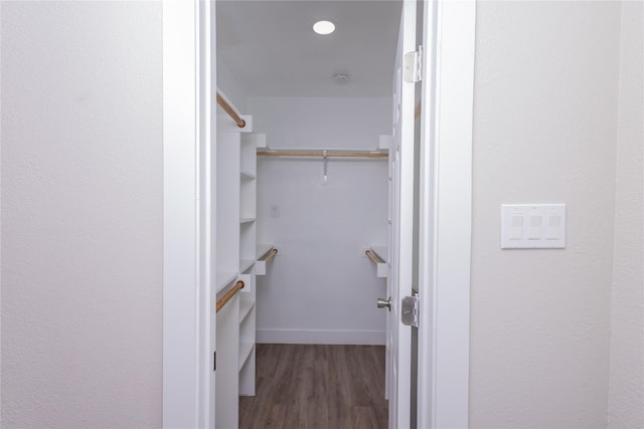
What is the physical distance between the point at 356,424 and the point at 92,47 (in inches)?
84.7

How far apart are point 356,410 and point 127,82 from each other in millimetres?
2129

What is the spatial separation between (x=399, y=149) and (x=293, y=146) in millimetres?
2111

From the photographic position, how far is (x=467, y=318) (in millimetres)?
773

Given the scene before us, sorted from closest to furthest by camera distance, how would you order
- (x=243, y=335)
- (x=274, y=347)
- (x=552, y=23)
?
(x=552, y=23) → (x=243, y=335) → (x=274, y=347)

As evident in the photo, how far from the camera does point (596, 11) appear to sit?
768 mm

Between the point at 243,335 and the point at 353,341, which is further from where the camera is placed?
the point at 353,341

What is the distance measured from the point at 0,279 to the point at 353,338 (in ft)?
8.92

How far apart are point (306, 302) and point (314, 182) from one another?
3.84 feet

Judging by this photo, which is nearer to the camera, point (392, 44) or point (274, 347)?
point (392, 44)

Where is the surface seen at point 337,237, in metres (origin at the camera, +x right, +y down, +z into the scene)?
(0.15, 0.22, 3.07)

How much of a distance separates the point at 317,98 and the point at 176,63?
238 cm

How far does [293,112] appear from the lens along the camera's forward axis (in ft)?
9.88

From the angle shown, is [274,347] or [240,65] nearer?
[240,65]

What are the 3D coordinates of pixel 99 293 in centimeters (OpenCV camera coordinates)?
(-56, 20, 79)

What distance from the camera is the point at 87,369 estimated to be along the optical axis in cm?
80

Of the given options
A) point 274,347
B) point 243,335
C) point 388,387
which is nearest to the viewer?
point 388,387

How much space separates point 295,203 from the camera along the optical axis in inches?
120

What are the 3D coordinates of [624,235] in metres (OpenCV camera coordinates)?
(0.71, 0.05, 0.75)

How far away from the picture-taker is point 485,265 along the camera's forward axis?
2.56ft

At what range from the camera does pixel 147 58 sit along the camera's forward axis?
2.56 feet

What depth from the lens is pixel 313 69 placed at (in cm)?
242

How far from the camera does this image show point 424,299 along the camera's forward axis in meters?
0.82
